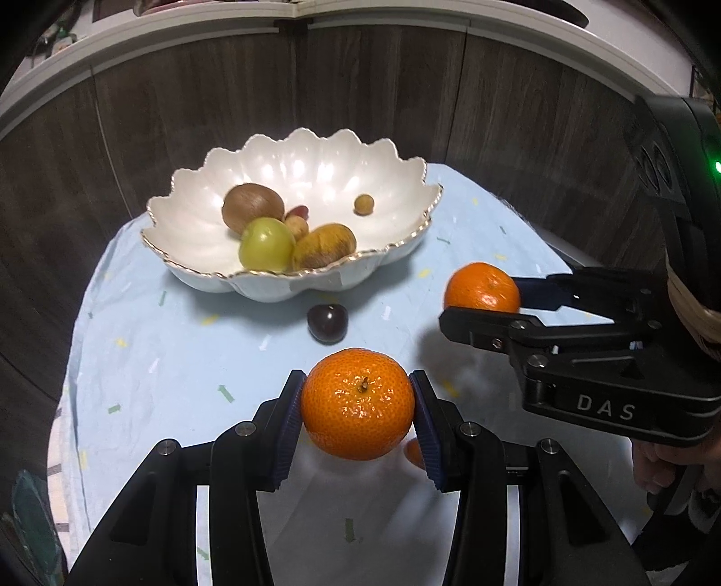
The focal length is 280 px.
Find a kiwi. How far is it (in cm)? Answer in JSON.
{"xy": [246, 202], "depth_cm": 22.7}
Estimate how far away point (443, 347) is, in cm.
20.0
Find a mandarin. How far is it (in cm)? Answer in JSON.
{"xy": [356, 399], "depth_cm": 9.1}
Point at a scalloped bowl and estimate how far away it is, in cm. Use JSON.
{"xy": [319, 173], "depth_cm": 32.9}
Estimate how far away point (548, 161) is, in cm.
32.9
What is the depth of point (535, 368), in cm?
7.1
